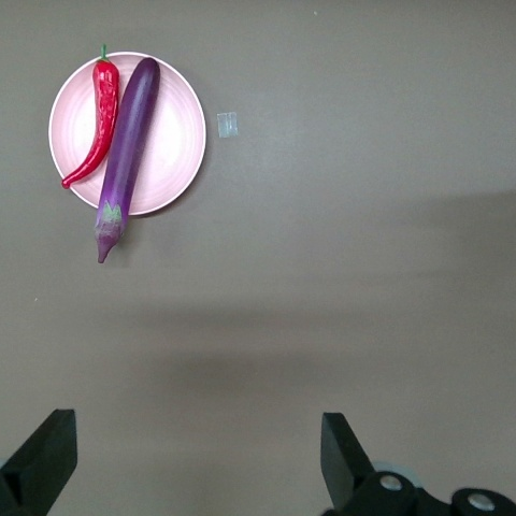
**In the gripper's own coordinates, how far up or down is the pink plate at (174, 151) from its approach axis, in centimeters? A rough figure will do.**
17 centimeters up

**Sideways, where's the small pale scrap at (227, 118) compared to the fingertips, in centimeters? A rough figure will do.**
1 centimeter to the right

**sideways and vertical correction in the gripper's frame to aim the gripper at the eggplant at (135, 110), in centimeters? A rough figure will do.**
10 centimeters to the left, 21 centimeters up

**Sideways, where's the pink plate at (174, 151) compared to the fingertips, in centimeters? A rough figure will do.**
6 centimeters to the left

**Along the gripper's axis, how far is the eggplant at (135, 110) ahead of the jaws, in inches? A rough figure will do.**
14 inches

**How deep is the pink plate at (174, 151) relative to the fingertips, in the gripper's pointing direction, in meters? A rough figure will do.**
0.39 meters

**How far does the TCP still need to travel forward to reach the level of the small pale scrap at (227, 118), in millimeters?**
391 millimeters

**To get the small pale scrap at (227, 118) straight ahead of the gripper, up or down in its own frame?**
up

